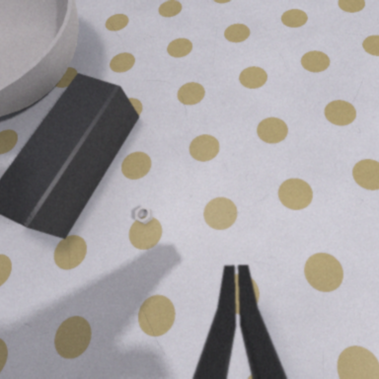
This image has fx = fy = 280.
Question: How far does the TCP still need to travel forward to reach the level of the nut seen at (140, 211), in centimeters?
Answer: Looks like 6.4 centimeters.

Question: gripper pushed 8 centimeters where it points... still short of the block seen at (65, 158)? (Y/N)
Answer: N

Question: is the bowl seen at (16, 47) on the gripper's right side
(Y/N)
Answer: N

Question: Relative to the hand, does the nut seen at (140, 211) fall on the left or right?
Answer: Easy: left.

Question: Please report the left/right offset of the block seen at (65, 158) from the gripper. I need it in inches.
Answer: Roughly 3.8 inches left.

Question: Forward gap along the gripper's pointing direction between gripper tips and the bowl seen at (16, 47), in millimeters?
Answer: Close to 178 millimeters.

